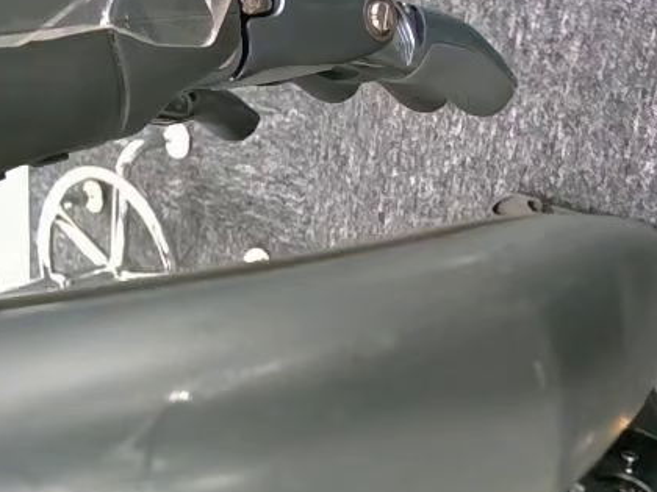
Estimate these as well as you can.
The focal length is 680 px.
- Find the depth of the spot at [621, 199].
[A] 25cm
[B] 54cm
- B
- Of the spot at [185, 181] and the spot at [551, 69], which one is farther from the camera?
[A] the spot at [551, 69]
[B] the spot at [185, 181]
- B
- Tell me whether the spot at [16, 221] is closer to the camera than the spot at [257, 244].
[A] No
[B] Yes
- A
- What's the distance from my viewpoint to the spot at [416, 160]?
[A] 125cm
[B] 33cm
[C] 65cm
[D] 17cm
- C
